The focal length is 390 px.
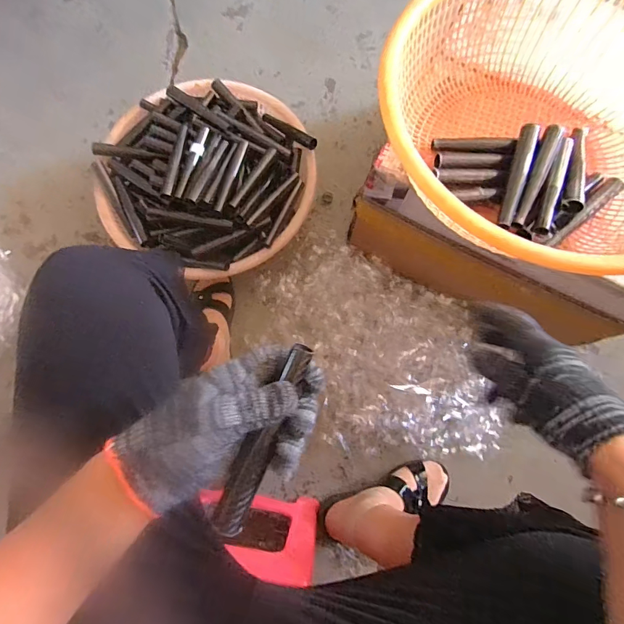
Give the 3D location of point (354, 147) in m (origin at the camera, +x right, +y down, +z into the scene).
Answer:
(0.094, -0.374, 0.864)

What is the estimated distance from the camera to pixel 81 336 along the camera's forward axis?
335mm

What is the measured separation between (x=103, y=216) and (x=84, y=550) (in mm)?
588

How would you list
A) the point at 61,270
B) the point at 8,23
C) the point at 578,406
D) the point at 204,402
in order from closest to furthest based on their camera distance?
the point at 204,402 < the point at 578,406 < the point at 61,270 < the point at 8,23

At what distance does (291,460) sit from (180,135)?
61.4 centimetres

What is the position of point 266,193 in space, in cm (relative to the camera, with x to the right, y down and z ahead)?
(-8.2, -21.4, 68.6)

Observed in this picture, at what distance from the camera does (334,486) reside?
0.733 meters

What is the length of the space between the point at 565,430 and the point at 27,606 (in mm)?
374

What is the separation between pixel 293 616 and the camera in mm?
352

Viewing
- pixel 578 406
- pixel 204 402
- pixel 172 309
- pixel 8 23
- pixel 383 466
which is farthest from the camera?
pixel 8 23

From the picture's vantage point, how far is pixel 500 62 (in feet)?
1.840

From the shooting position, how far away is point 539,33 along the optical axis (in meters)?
0.529

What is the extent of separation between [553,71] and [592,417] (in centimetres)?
52.5

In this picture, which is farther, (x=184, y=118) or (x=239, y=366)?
(x=184, y=118)

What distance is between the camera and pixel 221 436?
0.827 feet

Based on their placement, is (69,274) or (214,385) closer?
(214,385)

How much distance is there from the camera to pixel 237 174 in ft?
2.187

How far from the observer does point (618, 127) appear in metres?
0.541

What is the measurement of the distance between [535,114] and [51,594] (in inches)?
28.98

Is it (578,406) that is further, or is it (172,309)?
(172,309)

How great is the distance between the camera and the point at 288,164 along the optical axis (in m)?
0.709

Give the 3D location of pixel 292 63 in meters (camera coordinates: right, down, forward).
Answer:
(-0.048, -0.604, 0.910)

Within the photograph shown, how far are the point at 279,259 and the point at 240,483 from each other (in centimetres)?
57.0
